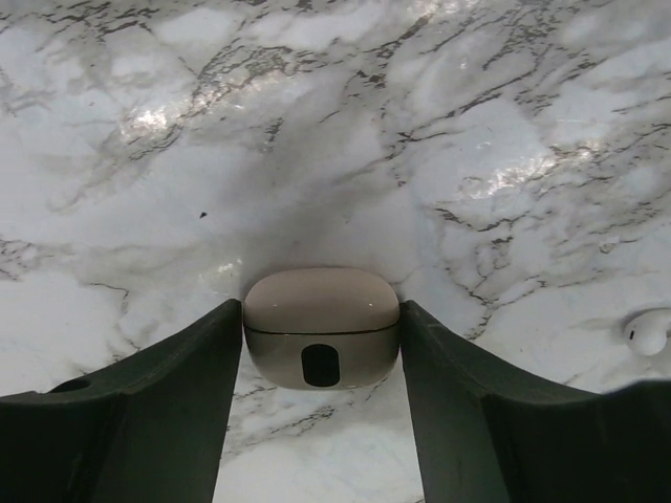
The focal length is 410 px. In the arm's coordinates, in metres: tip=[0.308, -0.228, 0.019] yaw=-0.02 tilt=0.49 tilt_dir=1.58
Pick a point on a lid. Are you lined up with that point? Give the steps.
Lid: at (301, 301)
Going straight down, the gripper lands at: (320, 308)
Gap right in the picture ≈ -0.005 m
Gap up in the picture ≈ 0.010 m
Picture right, in the arm's axes = (cos(yaw), sin(yaw)) = (cos(-0.02), sin(-0.02)) = (1.000, -0.020)
Picture up, in the arm's axes = (-sin(yaw), cos(yaw)) = (0.020, 1.000)
Move = gap right * picture right + gap up * picture up = -0.005 * (1.000, -0.020) + 0.010 * (0.020, 1.000) = (-0.005, 0.010) m
Goal = tip + move = (0.308, -0.228) + (-0.005, 0.010) = (0.303, -0.218) m
Distance to move = sqrt((-0.005)^2 + 0.010^2) = 0.011 m
Lined up (within 0.02 m)? 0.011 < 0.02, so yes
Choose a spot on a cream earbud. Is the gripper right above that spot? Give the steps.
Cream earbud: at (646, 330)
Going straight down, the gripper lands at: (320, 308)
Gap right in the picture ≈ 0.119 m
Gap up in the picture ≈ -0.009 m
Picture right, in the arm's axes = (cos(yaw), sin(yaw)) = (cos(-0.02), sin(-0.02)) = (1.000, -0.020)
Picture up, in the arm's axes = (-sin(yaw), cos(yaw)) = (0.020, 1.000)
Move = gap right * picture right + gap up * picture up = 0.119 * (1.000, -0.020) + (-0.009) * (0.020, 1.000) = (0.119, -0.011) m
Goal = tip + move = (0.308, -0.228) + (0.119, -0.011) = (0.427, -0.239) m
Distance to move = sqrt(0.119^2 + (-0.011)^2) = 0.120 m
Lined up (within 0.02 m)? 0.120 >= 0.02, so no
